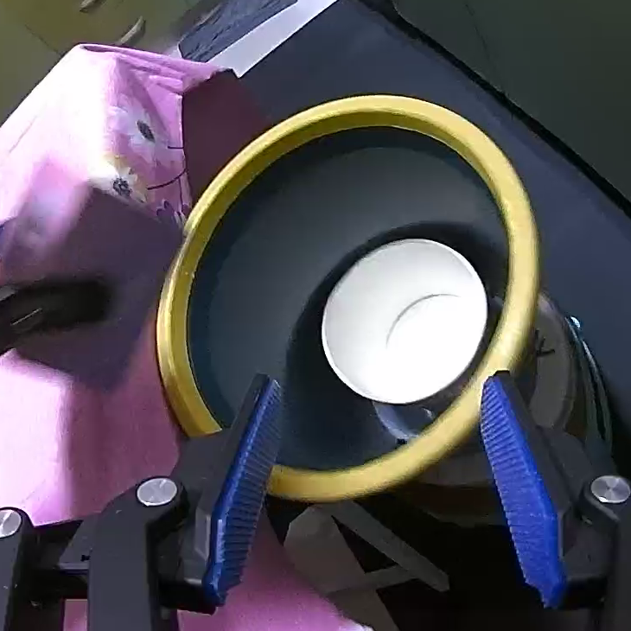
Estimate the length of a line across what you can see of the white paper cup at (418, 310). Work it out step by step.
Physical size ≈ 13.8 cm
Edges: (337, 375), (472, 267)
Size in the image = √((472 − 337)² + (375 − 267)²) = 173 px
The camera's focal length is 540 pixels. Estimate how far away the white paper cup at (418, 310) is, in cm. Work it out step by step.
Distance from the camera = focal length × physical size ÷ size in the image = 540 × 13.8 ÷ 173 = 43.1 cm
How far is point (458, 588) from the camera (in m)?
0.740
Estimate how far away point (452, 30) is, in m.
0.958
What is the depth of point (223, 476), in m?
0.082
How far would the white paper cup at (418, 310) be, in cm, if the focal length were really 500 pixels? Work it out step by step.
Distance from the camera = focal length × physical size ÷ size in the image = 500 × 13.8 ÷ 173 = 39.9 cm
